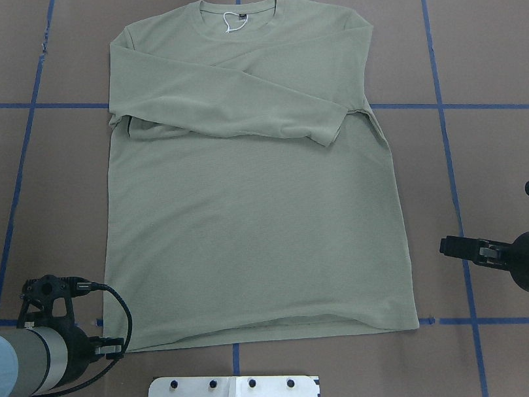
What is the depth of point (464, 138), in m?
0.88
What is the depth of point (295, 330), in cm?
75.0
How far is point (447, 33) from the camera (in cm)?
96.9
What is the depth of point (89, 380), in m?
0.72
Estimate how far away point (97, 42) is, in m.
0.94
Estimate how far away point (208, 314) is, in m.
0.76
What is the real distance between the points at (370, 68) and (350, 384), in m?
0.59
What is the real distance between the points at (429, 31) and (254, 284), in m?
0.64
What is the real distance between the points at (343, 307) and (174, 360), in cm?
28.7
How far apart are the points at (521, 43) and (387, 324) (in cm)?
65.4
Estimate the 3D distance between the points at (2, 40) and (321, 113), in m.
0.67
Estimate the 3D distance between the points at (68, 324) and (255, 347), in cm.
30.9
